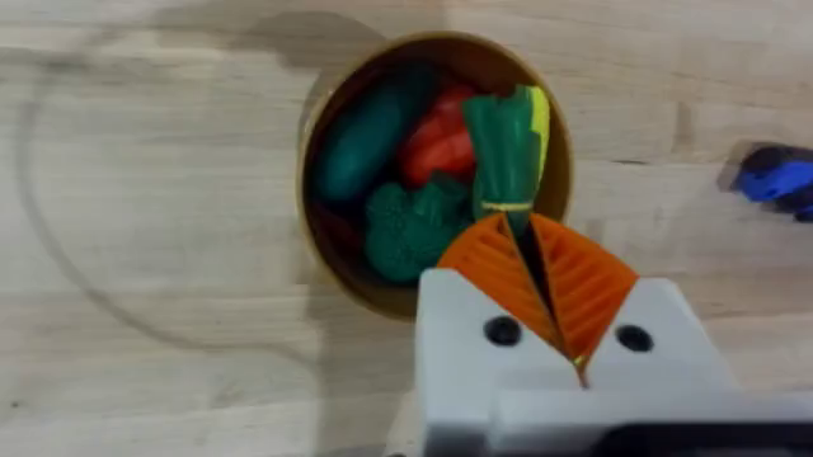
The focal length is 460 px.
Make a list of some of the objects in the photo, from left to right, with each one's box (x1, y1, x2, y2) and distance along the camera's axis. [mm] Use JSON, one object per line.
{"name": "brown bowl", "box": [297, 32, 573, 319], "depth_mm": 225}
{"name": "red toy pepper", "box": [398, 85, 475, 188], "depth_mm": 246}
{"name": "blue plastic object", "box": [737, 146, 813, 202], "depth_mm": 346}

